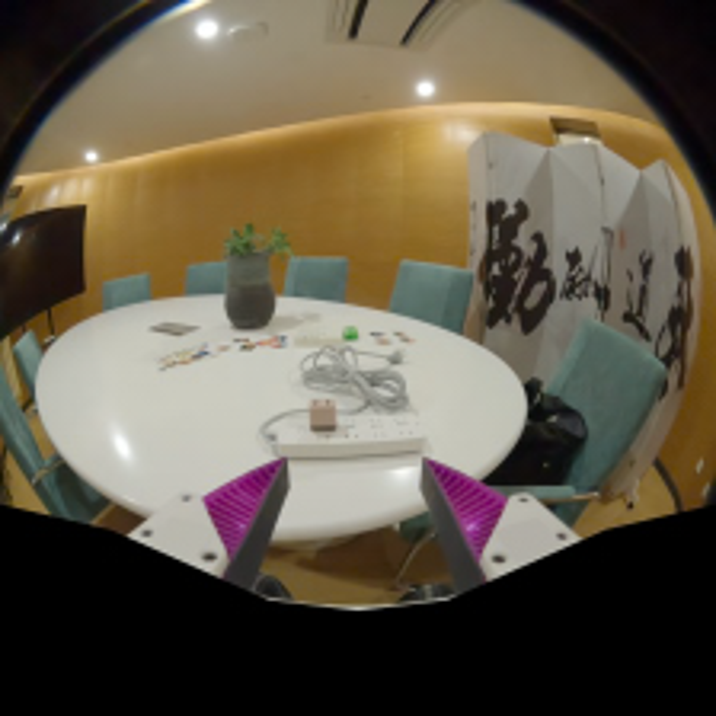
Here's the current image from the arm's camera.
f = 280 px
point-to-point distance the white power strip at pixel (362, 445)–the white charger at pixel (324, 417) - 70 millimeters
point-to-point distance the round white table at pixel (145, 410)–the potted plant at pixel (250, 282) - 597 millimeters
further back: the dark bag at pixel (548, 439) or the white charger at pixel (324, 417) - The dark bag
the potted plant at pixel (250, 282) distance from viewpoint - 913 millimeters
the white power strip at pixel (362, 445) depth (from camera) - 393 millimeters
camera-to-point (401, 123) distance - 2162 millimeters
